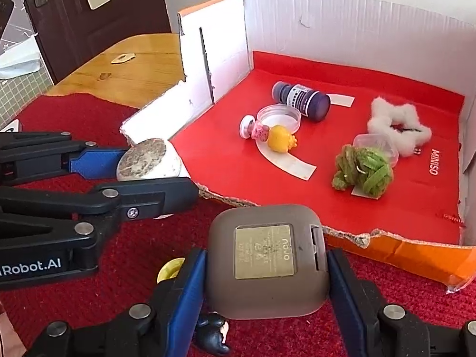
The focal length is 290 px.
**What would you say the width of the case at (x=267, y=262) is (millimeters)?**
46 mm or so.

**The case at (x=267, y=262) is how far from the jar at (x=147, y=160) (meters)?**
Estimated: 0.078 m.

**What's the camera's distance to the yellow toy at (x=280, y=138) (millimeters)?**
About 237 mm from the camera.

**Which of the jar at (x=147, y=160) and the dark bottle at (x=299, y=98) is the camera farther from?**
The dark bottle is further.

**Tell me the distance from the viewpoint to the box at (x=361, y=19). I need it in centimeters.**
It's 26.1 cm away.

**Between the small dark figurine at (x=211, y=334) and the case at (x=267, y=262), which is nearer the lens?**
the case

